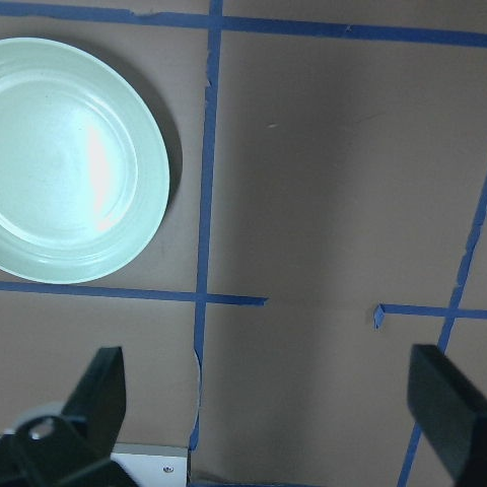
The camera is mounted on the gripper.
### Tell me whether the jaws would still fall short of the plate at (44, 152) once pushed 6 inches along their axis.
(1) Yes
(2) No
(1)

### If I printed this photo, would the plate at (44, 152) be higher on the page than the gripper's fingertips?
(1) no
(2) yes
(2)

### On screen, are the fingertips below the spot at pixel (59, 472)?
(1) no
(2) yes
(1)

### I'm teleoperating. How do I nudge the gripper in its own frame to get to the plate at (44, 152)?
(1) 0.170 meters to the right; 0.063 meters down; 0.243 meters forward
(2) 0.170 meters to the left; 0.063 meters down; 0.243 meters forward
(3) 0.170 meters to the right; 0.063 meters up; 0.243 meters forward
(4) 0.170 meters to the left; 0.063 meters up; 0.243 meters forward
(4)

